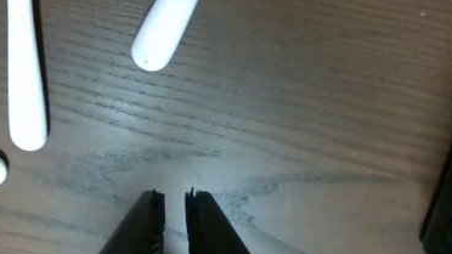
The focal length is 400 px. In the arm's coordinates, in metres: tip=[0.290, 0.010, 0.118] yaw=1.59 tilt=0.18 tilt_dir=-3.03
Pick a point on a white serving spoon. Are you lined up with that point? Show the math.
White serving spoon: pixel (163, 27)
Spot straight below the gripper: (173, 67)
Gap right in the picture ~ -0.006 m
Gap up in the picture ~ 0.024 m
Picture right, in the arm's axes = (cos(yaw), sin(yaw)) = (cos(1.59), sin(1.59)) = (-0.019, 1.000)
Picture up, in the arm's axes = (-sin(yaw), cos(yaw)) = (-1.000, -0.019)
Move = gap right * picture right + gap up * picture up = -0.006 * (-0.019, 1.000) + 0.024 * (-1.000, -0.019) = (-0.024, -0.006) m
New position = tip + move = (0.290, 0.010) + (-0.024, -0.006) = (0.266, 0.004) m
Length of the move = sqrt((-0.024)**2 + (-0.006)**2) = 0.025 m
Lined up (within 0.02 m)? 0.025 >= 0.02, so no
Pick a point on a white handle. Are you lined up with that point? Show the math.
White handle: pixel (26, 84)
Spot straight below the gripper: (173, 67)
Gap right in the picture ~ -0.082 m
Gap up in the picture ~ -0.009 m
Picture right, in the arm's axes = (cos(yaw), sin(yaw)) = (cos(1.59), sin(1.59)) = (-0.019, 1.000)
Picture up, in the arm's axes = (-sin(yaw), cos(yaw)) = (-1.000, -0.019)
Move = gap right * picture right + gap up * picture up = -0.082 * (-0.019, 1.000) + (-0.009) * (-1.000, -0.019) = (0.011, -0.082) m
New position = tip + move = (0.290, 0.010) + (0.011, -0.082) = (0.301, -0.072) m
Length of the move = sqrt(0.011**2 + (-0.082)**2) = 0.083 m
Lined up (within 0.02 m)? 0.083 >= 0.02, so no
